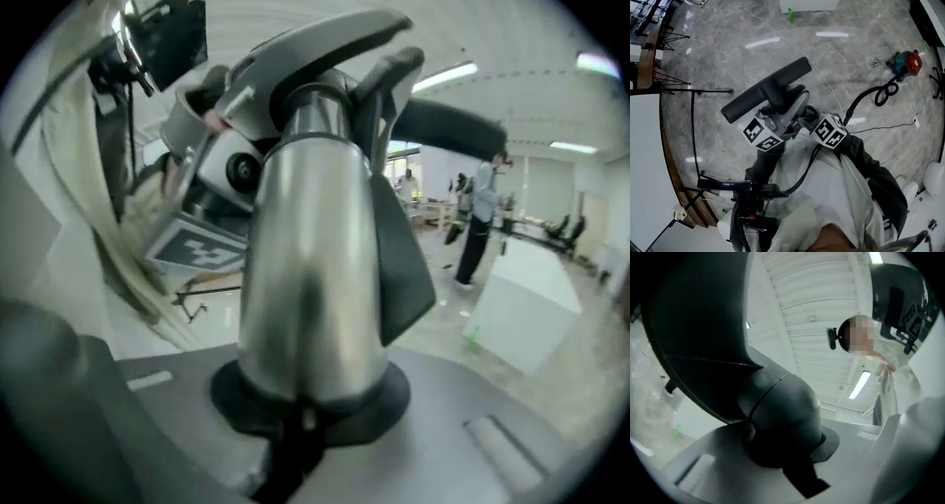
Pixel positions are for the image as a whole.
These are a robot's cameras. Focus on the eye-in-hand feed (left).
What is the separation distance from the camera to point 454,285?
57.01 inches

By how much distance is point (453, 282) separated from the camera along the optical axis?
1502 mm

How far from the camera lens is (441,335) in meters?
0.91

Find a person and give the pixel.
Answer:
(481, 223)

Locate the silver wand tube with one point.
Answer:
(314, 258)

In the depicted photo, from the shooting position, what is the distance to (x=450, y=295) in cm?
130.7

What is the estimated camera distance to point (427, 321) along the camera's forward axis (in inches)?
42.84

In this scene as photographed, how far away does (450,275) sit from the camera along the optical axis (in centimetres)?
162.5

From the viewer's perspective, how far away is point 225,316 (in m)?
1.38

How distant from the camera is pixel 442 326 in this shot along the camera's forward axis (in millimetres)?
988
